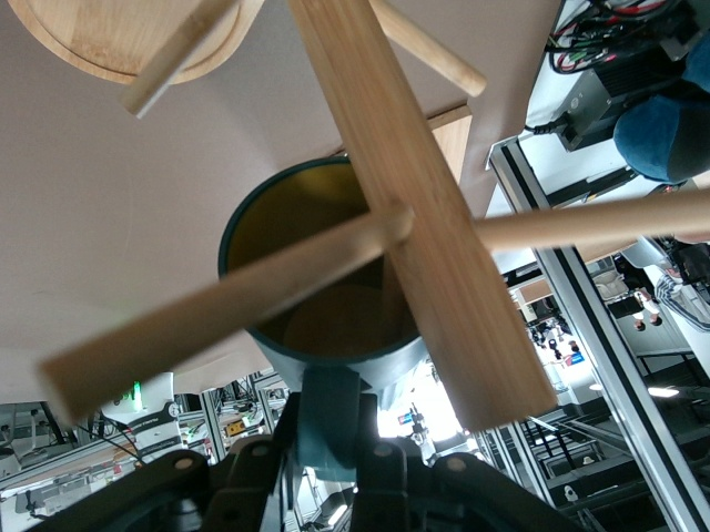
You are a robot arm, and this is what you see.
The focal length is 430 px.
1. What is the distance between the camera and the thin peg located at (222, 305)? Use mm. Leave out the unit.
101
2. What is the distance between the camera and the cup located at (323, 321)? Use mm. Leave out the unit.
196
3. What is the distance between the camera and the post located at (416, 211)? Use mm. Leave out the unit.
119
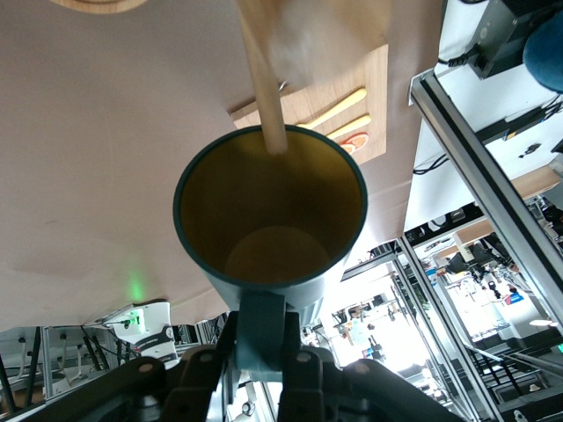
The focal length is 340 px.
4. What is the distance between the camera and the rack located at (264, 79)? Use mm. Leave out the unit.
134
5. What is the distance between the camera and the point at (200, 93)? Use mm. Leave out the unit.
441
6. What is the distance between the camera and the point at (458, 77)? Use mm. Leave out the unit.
635
